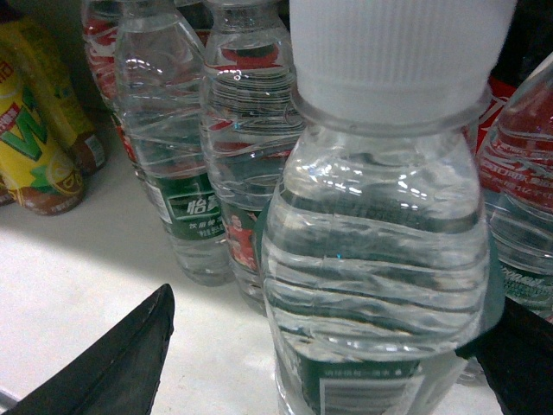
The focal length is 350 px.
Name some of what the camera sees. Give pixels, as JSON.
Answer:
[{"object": "water", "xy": [381, 268]}]

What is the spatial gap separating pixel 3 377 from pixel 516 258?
1.066 feet

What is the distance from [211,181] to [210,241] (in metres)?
0.069

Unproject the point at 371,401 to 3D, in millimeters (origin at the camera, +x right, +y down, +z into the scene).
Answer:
(20, 42, 77)

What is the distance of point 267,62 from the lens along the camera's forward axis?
0.147 metres

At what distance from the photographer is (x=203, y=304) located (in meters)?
0.275

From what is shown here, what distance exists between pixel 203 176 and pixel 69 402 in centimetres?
16.2

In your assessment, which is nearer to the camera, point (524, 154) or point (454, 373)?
point (454, 373)

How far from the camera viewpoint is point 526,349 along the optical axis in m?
0.077

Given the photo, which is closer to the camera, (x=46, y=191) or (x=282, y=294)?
(x=282, y=294)

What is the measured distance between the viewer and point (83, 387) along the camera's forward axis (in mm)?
63

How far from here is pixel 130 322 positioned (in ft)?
0.268

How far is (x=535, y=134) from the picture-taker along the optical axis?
0.125 metres

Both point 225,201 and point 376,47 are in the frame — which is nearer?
point 376,47

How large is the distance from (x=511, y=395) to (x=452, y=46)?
0.264 feet

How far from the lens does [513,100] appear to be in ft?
0.437

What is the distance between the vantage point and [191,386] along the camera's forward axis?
22.9 centimetres

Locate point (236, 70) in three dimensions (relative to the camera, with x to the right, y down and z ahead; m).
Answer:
(-0.020, -0.063, 0.149)
